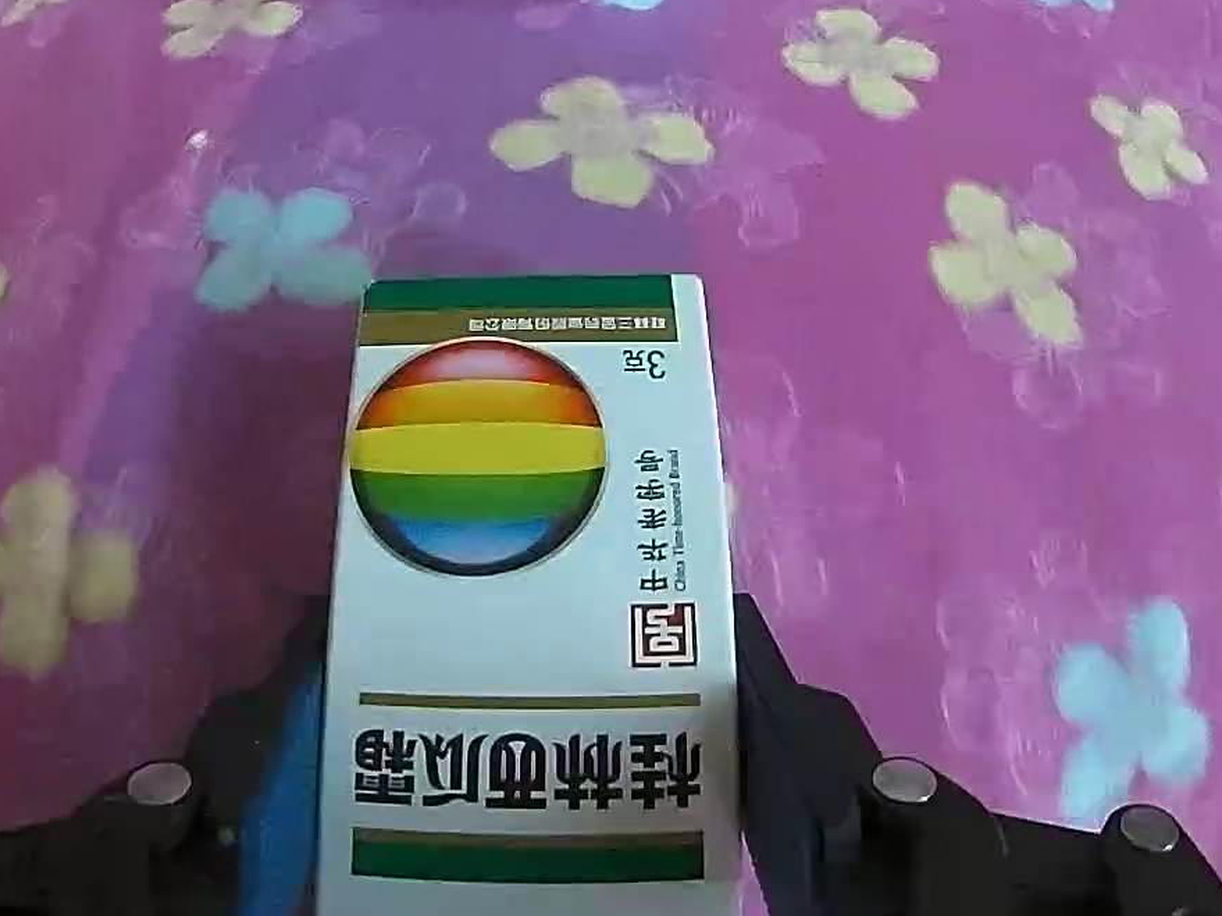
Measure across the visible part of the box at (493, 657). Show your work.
Actual size ≈ 4.9 cm
Endpoints: (328, 657), (733, 657)
Size in pixels = 733 - 328 = 405 px
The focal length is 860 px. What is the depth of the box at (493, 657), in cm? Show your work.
Distance = focal length · actual size / size in pixels = 860 · 4.9 / 405 = 10.4 cm
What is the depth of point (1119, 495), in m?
0.130
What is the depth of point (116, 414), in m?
0.154
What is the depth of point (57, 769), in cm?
12.2
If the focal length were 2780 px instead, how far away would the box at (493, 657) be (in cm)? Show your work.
Distance = focal length · actual size / size in pixels = 2780 · 4.9 / 405 = 33.6 cm
